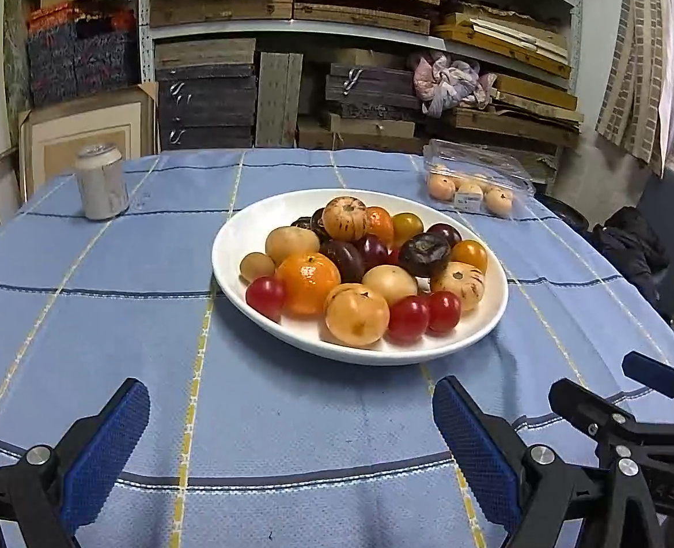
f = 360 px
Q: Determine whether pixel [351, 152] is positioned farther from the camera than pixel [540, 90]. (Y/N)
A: N.
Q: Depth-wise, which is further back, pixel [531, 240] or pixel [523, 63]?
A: Pixel [523, 63].
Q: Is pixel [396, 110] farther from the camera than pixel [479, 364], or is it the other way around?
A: Pixel [396, 110].
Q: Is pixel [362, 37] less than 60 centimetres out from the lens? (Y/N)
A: N.
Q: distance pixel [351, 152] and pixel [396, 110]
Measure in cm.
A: Approx. 79.9 centimetres.
